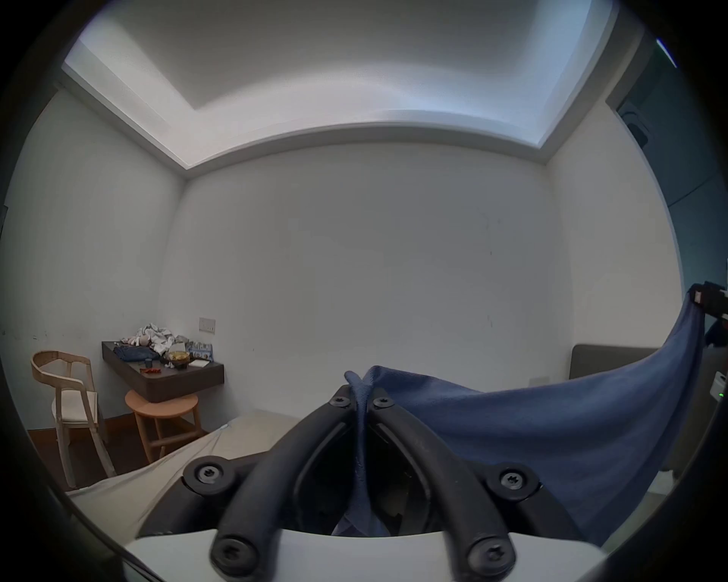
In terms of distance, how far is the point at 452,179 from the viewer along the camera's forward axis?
118.8 cm

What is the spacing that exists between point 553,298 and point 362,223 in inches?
50.02

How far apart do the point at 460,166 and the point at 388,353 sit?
128.2 cm

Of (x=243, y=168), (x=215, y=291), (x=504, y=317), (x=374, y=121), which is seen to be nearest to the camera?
(x=504, y=317)

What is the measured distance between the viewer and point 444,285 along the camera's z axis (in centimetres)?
110.7

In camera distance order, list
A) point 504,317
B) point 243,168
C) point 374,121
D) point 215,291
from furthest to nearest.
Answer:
point 243,168
point 215,291
point 374,121
point 504,317

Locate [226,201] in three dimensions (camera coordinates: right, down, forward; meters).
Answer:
(-1.081, -0.717, 1.377)

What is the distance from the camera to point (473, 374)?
1.021 m

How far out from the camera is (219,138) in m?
1.401

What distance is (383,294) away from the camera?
3.736ft

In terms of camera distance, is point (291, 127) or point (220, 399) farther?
point (291, 127)

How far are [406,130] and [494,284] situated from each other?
3.751 feet

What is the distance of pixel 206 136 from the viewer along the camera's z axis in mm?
1359

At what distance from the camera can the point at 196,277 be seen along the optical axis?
1.318 m

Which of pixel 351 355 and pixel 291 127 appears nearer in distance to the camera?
pixel 351 355

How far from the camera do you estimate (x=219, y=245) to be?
132.2cm

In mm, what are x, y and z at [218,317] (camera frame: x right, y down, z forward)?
(-992, 173, 1248)

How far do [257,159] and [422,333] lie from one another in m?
1.781

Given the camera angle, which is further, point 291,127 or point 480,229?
point 291,127

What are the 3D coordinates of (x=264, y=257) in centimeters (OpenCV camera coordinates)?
(-63.0, -21.6, 125.5)

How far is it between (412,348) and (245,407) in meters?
1.128

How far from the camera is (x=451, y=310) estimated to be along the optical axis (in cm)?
108.5

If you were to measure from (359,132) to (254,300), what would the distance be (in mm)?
1318
